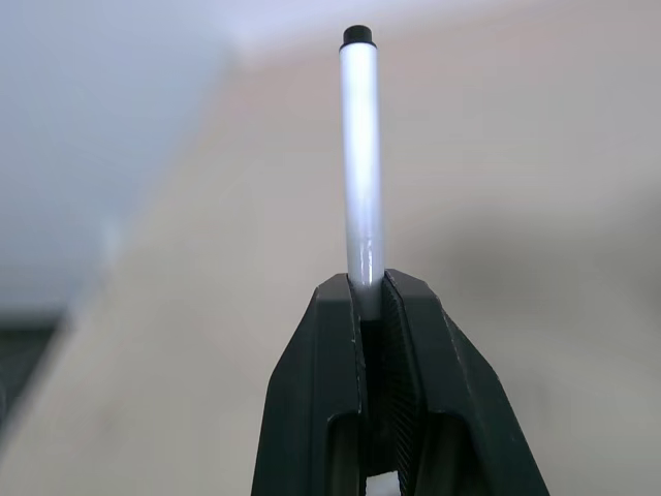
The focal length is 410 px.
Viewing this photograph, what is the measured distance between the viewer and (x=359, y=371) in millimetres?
63

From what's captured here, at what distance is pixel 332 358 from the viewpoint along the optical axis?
6.5 centimetres

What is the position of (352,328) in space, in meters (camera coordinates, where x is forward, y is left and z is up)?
(0.071, -0.004, -0.013)

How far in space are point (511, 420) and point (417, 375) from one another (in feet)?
0.05

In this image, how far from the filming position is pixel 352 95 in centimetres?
9.7

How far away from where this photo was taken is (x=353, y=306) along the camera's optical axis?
7.9cm

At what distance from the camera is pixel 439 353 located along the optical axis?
0.07m

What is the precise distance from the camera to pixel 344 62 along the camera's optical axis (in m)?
0.10

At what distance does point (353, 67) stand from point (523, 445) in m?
0.09

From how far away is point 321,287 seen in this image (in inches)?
3.49

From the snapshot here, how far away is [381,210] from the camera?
0.10 meters

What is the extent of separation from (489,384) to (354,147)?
6.0 cm

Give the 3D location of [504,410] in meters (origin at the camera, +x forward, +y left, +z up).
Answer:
(0.061, -0.026, -0.024)

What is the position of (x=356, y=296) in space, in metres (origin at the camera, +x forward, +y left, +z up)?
(0.093, -0.006, -0.010)

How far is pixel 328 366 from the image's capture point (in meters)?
0.06

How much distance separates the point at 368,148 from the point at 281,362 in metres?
0.06
